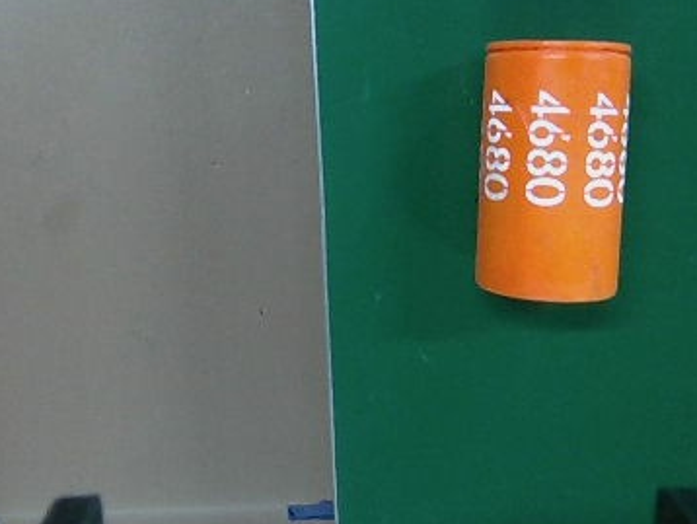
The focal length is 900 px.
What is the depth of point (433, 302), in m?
0.32
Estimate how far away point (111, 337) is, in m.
0.39
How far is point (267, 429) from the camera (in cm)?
39.6
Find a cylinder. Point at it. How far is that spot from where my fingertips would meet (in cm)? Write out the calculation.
Where the fingertips would meet: pixel (376, 519), depth ≈ 16.0 cm
Cylinder: pixel (557, 94), depth ≈ 28.0 cm
Forward = object depth − fingertip depth = 28.0 − 16.0 = 12.0 cm
Right of the fingertips ≈ 6.5 cm
Down from the fingertips ≈ -8.7 cm
Total distance = √(forward² + right² + down²) = √(12.0² + 6.5² + (-8.7)²) = 16.2 cm
